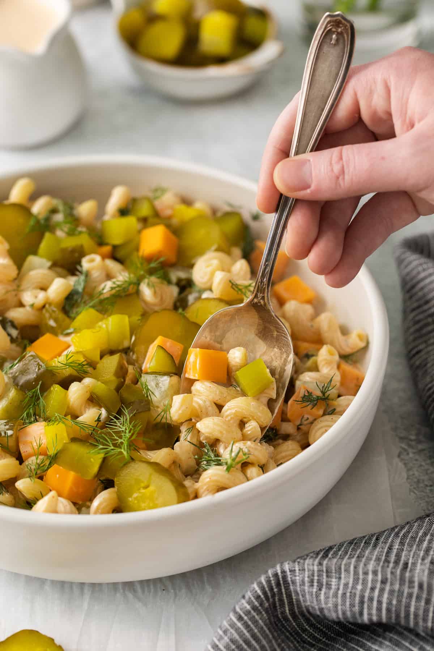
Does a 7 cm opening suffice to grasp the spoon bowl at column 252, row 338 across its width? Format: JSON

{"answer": true}

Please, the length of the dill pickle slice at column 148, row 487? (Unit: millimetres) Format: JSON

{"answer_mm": 29}

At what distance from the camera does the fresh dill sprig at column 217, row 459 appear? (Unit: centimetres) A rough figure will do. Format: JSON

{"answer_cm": 42}

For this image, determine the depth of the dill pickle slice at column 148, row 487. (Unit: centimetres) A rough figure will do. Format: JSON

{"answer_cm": 40}

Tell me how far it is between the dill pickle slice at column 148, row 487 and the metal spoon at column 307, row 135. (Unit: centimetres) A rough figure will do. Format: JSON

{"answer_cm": 17}

